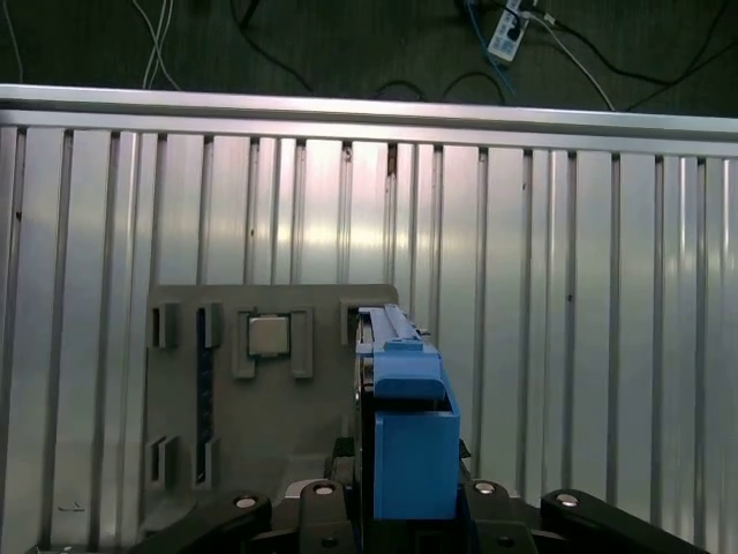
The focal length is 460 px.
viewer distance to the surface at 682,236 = 16 inches.
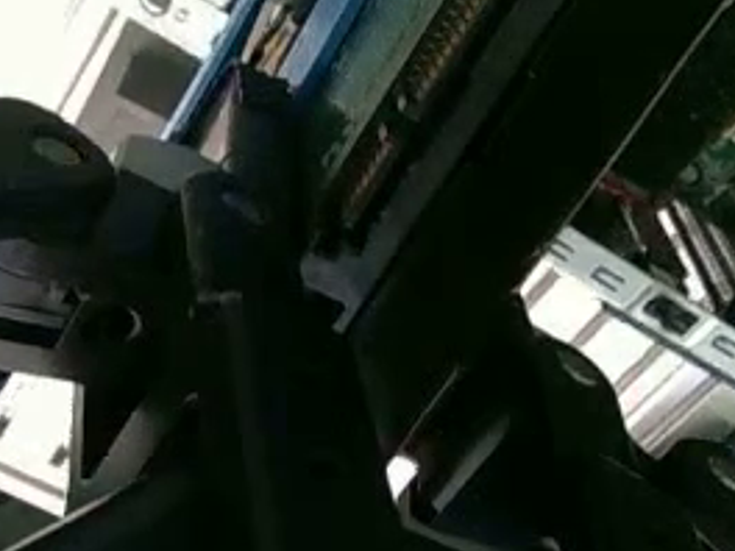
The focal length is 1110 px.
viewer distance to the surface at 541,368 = 5 inches.
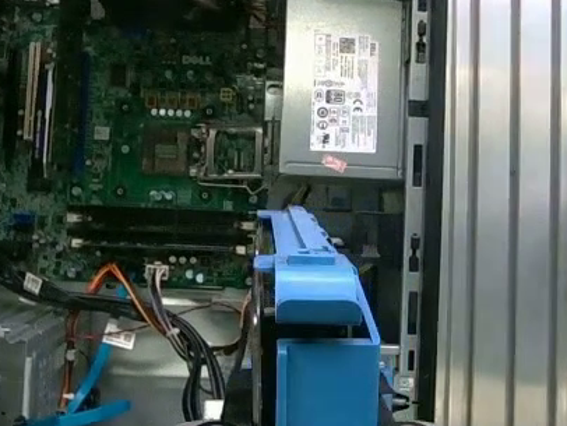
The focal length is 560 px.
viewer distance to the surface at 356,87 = 14 inches.
